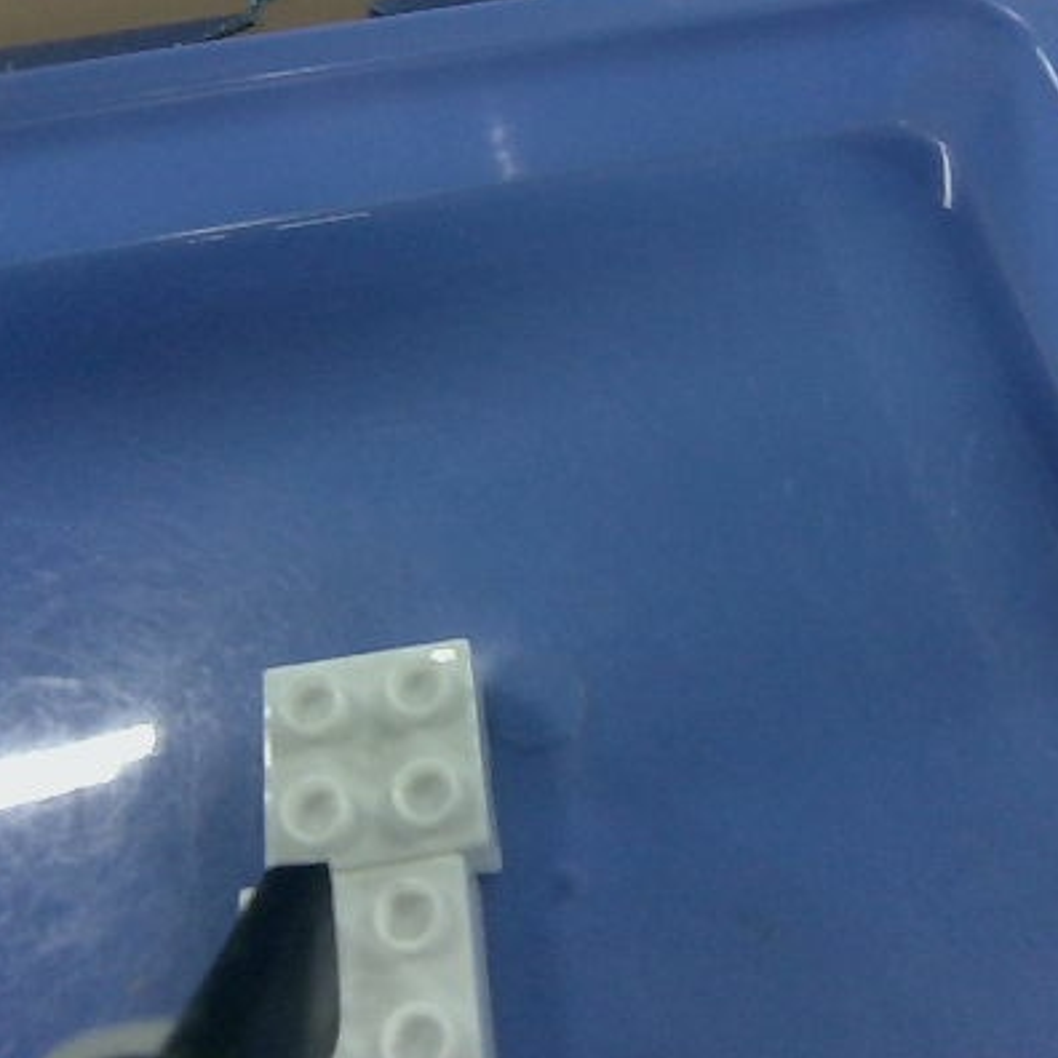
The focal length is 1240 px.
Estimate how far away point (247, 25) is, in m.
0.298
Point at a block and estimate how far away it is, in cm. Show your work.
Location: (375, 736)
Edges: (265, 754), (487, 754)
Apparent size = 487 - 265 = 222 px
True size ≈ 3.3 cm
Depth = focal length * true size / apparent size = 1240 * 3.3 / 222 = 18.4 cm
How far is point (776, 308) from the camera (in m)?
0.251
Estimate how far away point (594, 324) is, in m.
0.250
